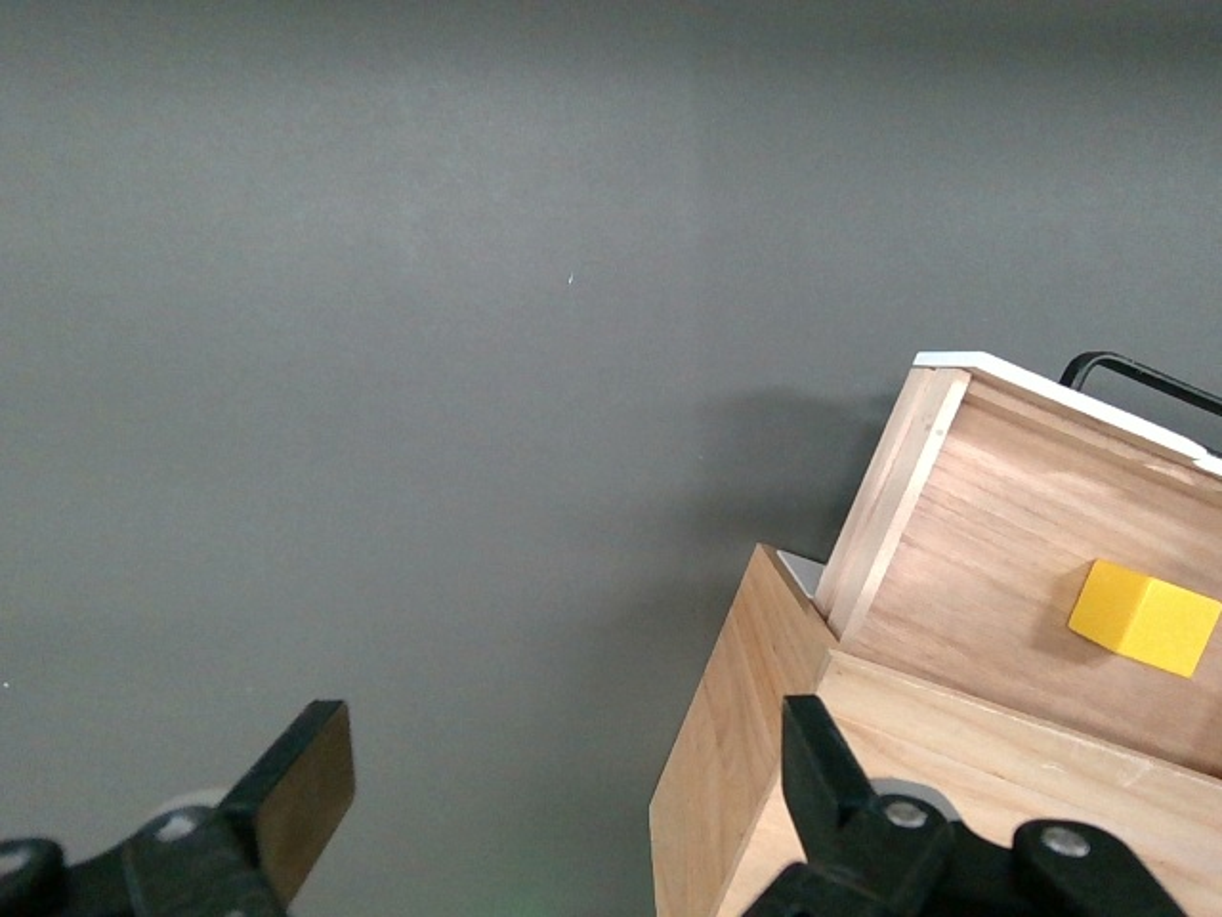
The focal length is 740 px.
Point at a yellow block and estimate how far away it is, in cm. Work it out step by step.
Pixel: (1148, 619)
Opposite edges: (1130, 656), (1158, 578)
Apparent size = sqrt((1158 - 1130)^2 + (656 - 578)^2) = 83 px
Real size: about 4.8 cm
Distance from the camera = focal length * real size / apparent size = 740 * 4.8 / 83 = 42.8 cm
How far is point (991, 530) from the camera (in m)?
0.47
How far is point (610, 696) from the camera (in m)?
0.63
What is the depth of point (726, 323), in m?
0.56
